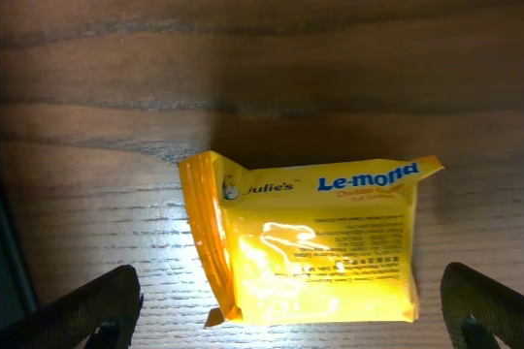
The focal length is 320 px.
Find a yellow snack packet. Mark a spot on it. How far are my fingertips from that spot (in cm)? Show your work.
Where the fingertips would meet: pixel (284, 288), depth ≈ 9.5 cm
Yellow snack packet: pixel (302, 228), depth ≈ 8.9 cm
Ahead = object depth - fingertip depth = 8.9 - 9.5 = -0.6 cm
Right of the fingertips ≈ 0.5 cm
Down from the fingertips ≈ -1.9 cm
Straight-line distance = sqrt(ahead^2 + right^2 + down^2) = sqrt((-0.6)^2 + 0.5^2 + (-1.9)^2) = 2.1 cm
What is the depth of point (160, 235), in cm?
12.1
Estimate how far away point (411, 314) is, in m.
0.102
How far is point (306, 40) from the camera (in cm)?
9.8
